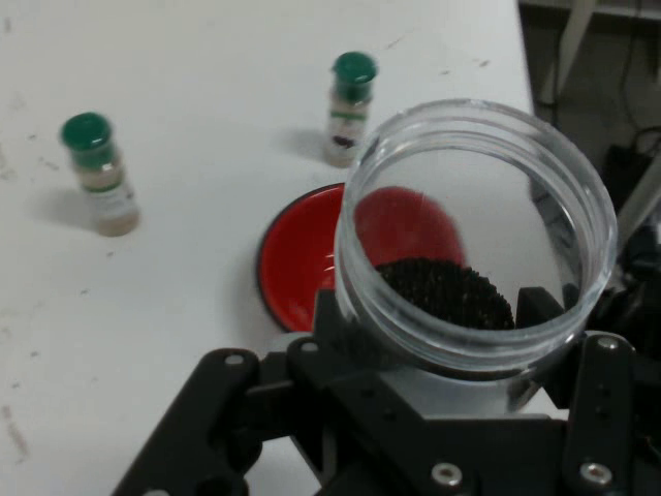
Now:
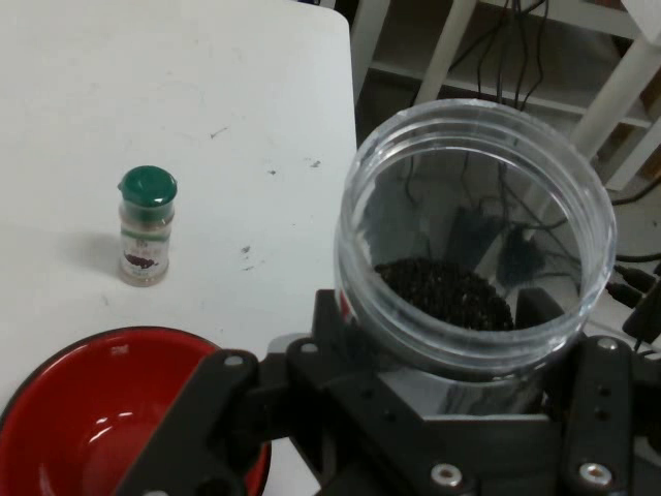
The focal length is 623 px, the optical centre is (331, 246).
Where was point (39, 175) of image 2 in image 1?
[252, 86]
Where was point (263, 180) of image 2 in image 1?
[437, 79]
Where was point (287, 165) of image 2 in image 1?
[458, 67]
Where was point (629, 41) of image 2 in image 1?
out of view
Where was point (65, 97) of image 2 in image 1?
[264, 25]
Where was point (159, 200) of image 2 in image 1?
[362, 78]
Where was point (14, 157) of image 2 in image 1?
[232, 74]
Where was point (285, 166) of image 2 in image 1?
[456, 67]
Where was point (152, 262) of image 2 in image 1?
[353, 142]
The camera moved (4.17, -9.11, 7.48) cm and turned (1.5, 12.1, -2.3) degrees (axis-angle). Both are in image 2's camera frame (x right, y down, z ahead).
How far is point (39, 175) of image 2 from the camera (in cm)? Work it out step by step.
In image 1: (252, 86)
Lens distortion: small
Corrected for the turn = (252, 86) rotated by (-1.5, -12.1, 2.3) degrees = (120, 90)
Parallax in y = 90 - 175 = -85 px
Pixels from centre = 90 - 246 = -156 px
Depth = (focal length · move down - pixels from centre · move ahead) / parallax = (623 · (-9.11) - (-156) · 7.48) / (-85) = (-5675.53 - (-1166.88)) / (-85) = -4508.65 / (-85) = 53.0 cm
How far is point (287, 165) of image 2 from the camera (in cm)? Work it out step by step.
In image 1: (458, 67)
Lens distortion: small
Corrected for the turn = (458, 67) rotated by (-1.5, -12.1, 2.3) degrees = (331, 91)
Parallax in y = 91 - 165 = -74 px
Pixels from centre = 91 - 246 = -155 px
Depth = (focal length · move down - pixels from centre · move ahead) / parallax = (623 · (-9.11) - (-155) · 7.48) / (-74) = (-5675.53 - (-1159.4)) / (-74) = -4516.13 / (-74) = 61.0 cm
